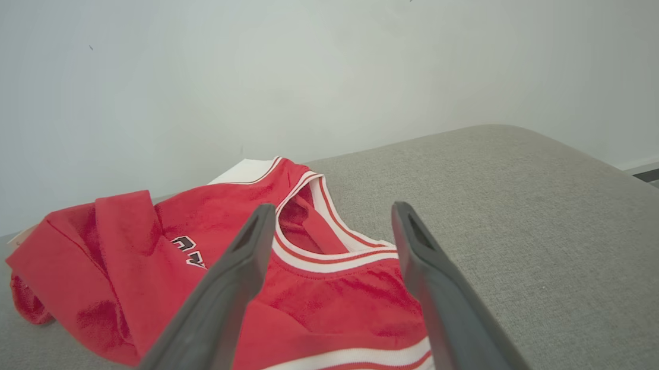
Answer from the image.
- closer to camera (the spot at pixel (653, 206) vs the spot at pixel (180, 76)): The spot at pixel (653, 206)
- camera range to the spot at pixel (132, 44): 53.1 centimetres
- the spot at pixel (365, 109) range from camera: 59.6 centimetres
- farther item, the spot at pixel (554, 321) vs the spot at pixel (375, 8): The spot at pixel (375, 8)
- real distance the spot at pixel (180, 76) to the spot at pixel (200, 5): 12.6 centimetres
